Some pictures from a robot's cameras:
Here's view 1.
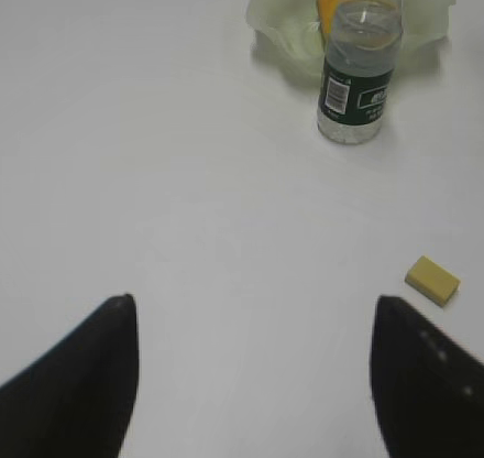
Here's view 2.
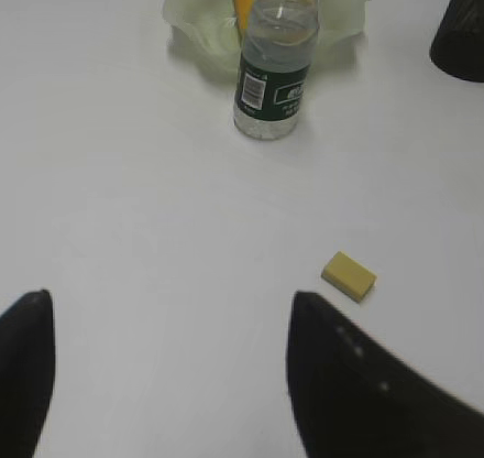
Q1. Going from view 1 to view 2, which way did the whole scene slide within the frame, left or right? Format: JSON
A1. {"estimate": "left"}

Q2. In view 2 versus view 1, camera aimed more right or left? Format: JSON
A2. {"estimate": "right"}

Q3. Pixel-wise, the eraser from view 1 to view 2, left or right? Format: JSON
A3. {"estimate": "left"}

